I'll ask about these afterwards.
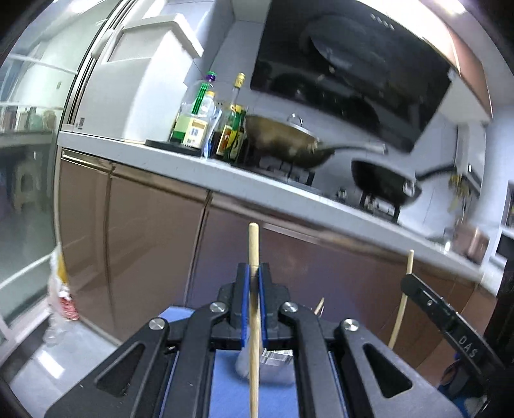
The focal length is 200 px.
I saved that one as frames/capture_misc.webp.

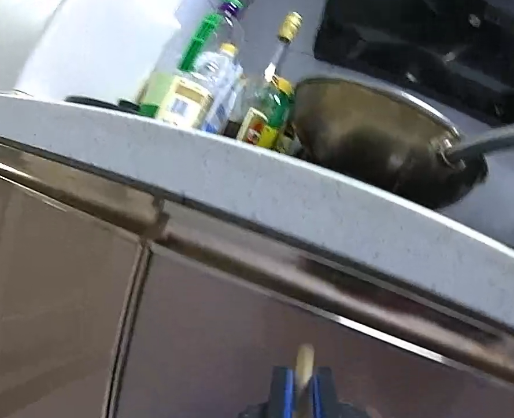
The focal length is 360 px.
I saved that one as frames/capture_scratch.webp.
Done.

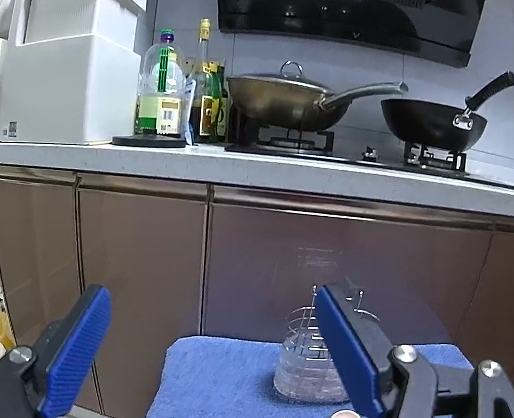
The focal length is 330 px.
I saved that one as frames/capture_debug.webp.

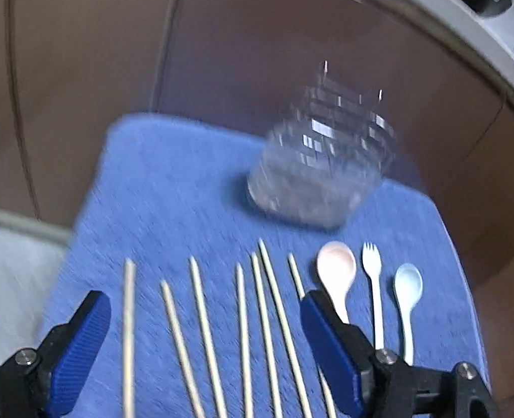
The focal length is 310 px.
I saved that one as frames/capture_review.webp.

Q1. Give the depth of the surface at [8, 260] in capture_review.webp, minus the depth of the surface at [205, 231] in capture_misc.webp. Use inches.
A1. 8.2 inches

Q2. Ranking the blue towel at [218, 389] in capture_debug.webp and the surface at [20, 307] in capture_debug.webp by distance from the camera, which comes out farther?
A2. the surface at [20, 307] in capture_debug.webp

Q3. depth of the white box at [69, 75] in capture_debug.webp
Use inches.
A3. approximately 19.5 inches

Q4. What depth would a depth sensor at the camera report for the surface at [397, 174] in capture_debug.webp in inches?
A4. approximately 20.8 inches

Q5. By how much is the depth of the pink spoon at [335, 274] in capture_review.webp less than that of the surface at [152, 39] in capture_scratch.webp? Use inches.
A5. 5.7 inches

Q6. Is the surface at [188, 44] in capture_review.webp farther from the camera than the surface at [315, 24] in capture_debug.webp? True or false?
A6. false

